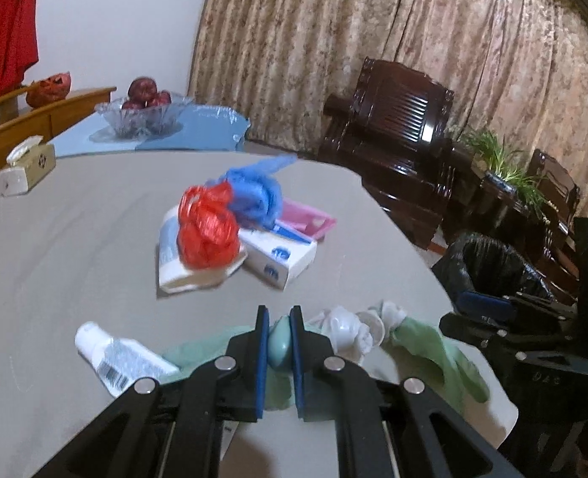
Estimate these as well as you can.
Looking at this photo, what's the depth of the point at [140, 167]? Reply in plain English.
The depth of the point at [140, 167] is 15.6 inches.
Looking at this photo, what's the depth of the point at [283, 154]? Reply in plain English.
The depth of the point at [283, 154] is 82.9 inches.
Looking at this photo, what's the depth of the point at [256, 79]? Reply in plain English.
The depth of the point at [256, 79] is 76.9 inches.
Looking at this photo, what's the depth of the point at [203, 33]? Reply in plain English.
The depth of the point at [203, 33] is 70.3 inches.
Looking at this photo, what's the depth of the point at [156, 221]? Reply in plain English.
The depth of the point at [156, 221] is 11.5 inches.
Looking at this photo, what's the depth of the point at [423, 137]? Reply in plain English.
The depth of the point at [423, 137] is 63.5 inches.
